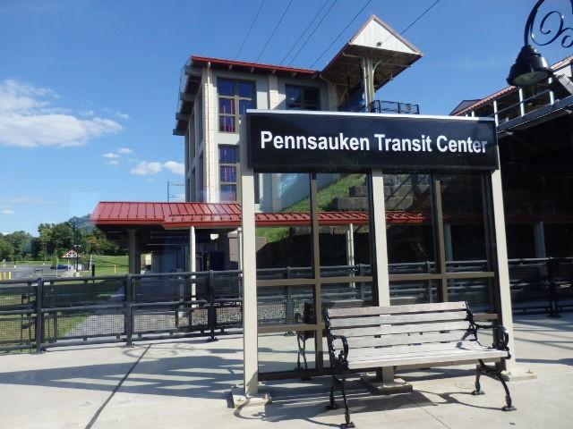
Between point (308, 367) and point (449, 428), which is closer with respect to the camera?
point (449, 428)

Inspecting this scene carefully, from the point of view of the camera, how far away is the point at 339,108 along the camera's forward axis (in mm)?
24688

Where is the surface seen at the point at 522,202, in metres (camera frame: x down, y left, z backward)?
(-0.44, -8.52, -15.50)

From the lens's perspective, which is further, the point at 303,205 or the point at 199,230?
the point at 199,230

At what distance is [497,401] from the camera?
4371mm

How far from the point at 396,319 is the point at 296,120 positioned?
8.00 feet

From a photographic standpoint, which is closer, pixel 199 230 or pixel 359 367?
pixel 359 367

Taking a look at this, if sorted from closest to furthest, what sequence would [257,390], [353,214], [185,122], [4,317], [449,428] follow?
[449,428], [257,390], [353,214], [4,317], [185,122]

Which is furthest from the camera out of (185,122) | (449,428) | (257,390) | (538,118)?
(185,122)

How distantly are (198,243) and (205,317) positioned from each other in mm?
6608

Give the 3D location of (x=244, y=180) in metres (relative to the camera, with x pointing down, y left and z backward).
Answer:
(-0.38, 0.46, -4.70)

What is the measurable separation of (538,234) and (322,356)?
43.1 ft

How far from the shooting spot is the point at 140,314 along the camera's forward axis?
7926 mm

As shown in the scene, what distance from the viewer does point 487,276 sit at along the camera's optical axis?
534cm

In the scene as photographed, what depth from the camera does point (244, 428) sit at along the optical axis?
3906 millimetres

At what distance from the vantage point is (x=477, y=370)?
15.3 feet

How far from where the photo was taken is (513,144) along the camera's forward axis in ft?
48.5

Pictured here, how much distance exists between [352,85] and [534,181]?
1263cm

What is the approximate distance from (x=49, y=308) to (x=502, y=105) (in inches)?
672

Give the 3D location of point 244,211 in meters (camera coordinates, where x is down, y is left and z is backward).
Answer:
(-0.03, 0.45, -4.68)

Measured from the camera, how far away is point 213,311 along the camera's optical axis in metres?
8.34

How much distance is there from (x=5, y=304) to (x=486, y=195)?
796cm

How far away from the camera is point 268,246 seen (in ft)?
19.2
